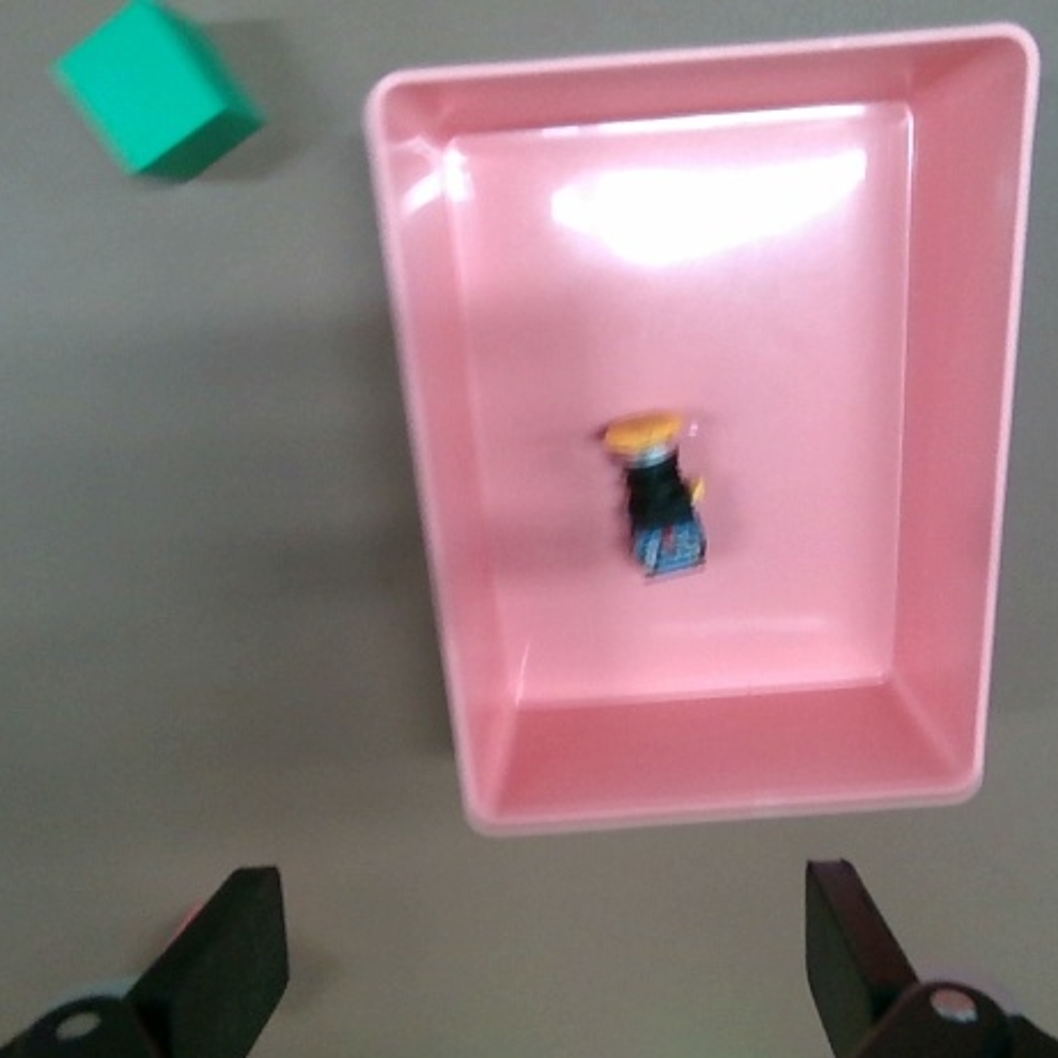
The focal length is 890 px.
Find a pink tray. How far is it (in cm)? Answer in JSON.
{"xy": [753, 239], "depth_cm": 42.2}
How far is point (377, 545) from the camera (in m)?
0.476
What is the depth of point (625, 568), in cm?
48.1
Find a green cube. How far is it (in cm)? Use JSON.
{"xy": [148, 81], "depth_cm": 35.8}
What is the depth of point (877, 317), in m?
0.433
